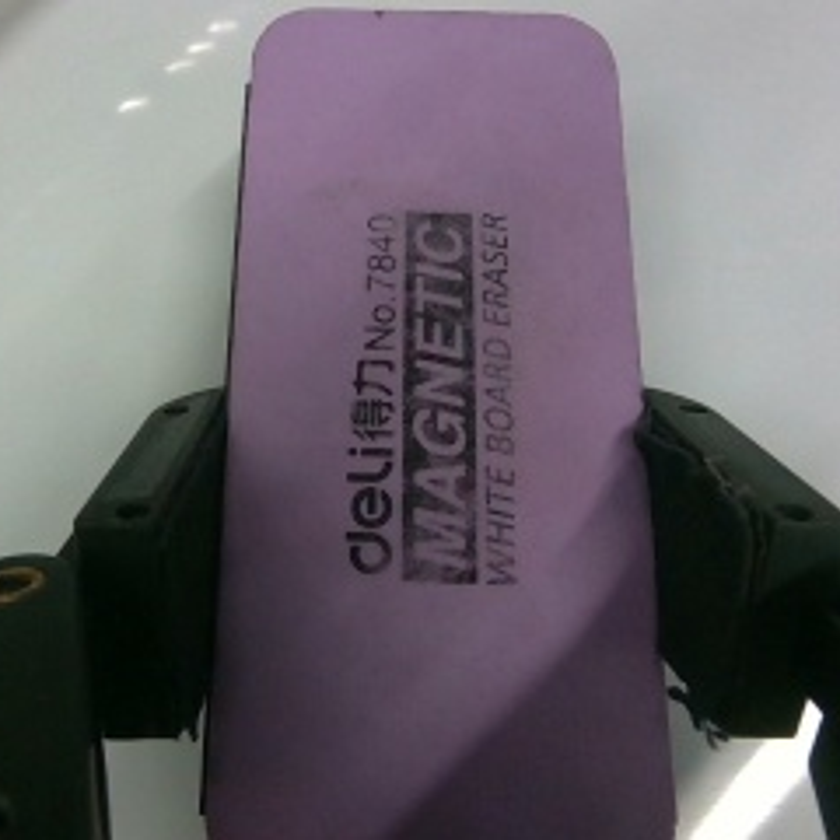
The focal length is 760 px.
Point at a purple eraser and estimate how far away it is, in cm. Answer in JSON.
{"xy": [439, 705], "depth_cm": 7.5}
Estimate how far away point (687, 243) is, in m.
0.13
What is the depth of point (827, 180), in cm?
12.7
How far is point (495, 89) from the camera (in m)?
0.09
